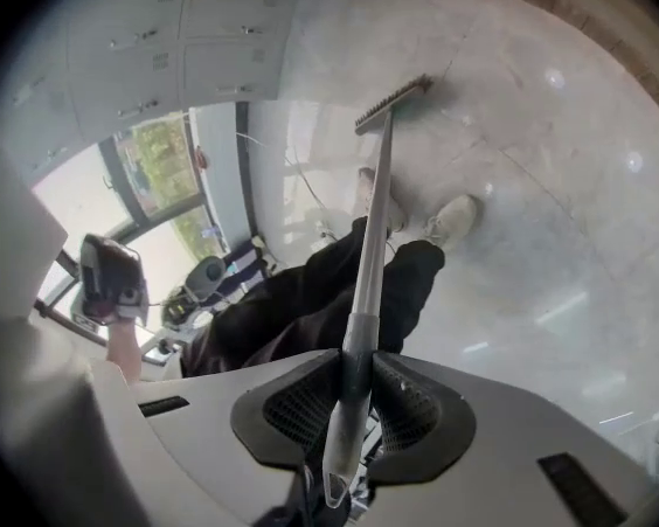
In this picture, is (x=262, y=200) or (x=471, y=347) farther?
(x=262, y=200)

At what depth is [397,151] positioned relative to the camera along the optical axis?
20.01 inches

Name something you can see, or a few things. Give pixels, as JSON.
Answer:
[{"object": "handle", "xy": [353, 373]}]

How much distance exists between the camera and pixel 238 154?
1253 millimetres

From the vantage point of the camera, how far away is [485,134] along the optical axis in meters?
0.295

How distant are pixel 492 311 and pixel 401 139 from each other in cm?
68.5

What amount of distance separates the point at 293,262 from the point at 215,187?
935 millimetres

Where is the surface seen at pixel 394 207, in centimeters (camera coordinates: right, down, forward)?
(22.2, -19.7, 57.3)

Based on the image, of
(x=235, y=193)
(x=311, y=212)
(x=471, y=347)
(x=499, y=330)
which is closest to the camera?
(x=499, y=330)

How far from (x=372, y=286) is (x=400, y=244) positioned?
626mm

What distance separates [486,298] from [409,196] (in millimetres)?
461

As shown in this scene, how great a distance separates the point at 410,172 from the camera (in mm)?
513

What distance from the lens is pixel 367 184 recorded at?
0.589 m

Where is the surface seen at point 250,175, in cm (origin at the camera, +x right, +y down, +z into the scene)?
(-72.9, -79.1, 148.2)

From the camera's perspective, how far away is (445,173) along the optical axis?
0.430 m

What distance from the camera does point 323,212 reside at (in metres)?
0.958

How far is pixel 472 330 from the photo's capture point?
0.559 metres

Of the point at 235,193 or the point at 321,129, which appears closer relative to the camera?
the point at 321,129
